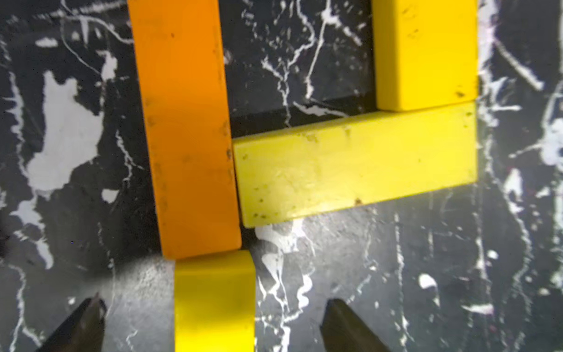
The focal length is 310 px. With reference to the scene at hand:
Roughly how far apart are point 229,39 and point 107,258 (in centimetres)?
9.1

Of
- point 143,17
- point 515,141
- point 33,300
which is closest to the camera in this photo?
point 143,17

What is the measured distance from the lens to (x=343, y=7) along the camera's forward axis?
11.7 cm

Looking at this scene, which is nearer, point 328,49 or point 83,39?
point 83,39

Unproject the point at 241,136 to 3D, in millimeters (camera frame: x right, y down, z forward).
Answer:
(-16, -14, 115)

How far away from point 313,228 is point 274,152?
0.04 meters

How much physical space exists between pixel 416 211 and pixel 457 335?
0.06m

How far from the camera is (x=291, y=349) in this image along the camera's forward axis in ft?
0.47

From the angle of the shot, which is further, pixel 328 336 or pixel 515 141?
pixel 515 141

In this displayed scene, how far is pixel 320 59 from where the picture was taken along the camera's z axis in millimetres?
119

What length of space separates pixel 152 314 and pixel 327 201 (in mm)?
82

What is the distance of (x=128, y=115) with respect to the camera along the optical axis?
103 mm

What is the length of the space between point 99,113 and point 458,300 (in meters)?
0.17

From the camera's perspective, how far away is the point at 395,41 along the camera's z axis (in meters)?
0.11

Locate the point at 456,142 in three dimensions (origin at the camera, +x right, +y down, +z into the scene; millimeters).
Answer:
(61, -13, 126)

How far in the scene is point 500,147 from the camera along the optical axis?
0.15m

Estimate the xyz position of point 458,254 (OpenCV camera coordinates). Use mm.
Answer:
(73, 30, 157)

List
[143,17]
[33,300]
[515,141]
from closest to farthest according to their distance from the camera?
[143,17] < [33,300] < [515,141]

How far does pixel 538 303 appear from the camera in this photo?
175 mm

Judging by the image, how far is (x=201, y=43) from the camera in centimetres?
9.3

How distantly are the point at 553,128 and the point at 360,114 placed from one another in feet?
0.28

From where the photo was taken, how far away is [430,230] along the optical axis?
0.493 ft

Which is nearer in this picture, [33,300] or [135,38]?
[135,38]
